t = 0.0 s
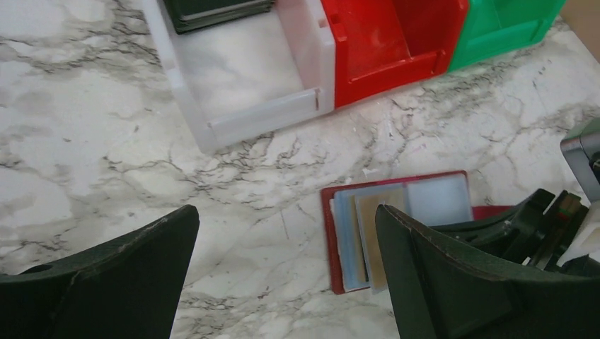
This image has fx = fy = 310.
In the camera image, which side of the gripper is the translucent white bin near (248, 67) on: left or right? left
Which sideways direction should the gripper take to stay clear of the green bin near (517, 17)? left
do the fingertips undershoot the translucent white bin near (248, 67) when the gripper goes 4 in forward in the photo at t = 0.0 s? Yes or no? yes
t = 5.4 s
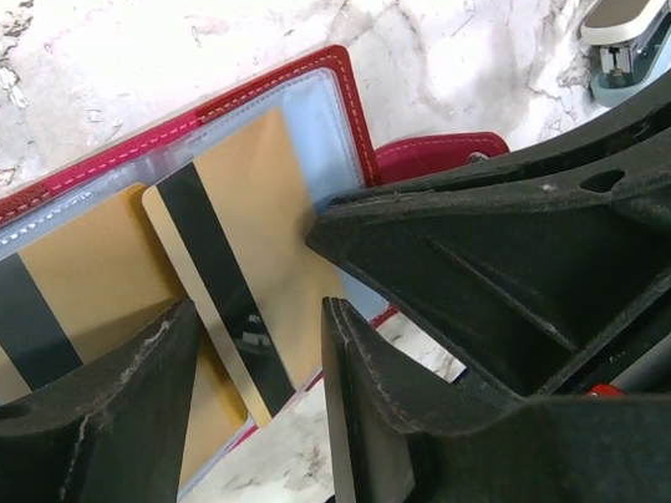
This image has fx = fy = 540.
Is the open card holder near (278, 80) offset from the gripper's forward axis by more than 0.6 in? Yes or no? yes
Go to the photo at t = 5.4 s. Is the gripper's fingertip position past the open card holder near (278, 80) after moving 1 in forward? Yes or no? no
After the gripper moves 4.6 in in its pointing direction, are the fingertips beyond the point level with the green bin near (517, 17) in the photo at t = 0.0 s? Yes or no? no
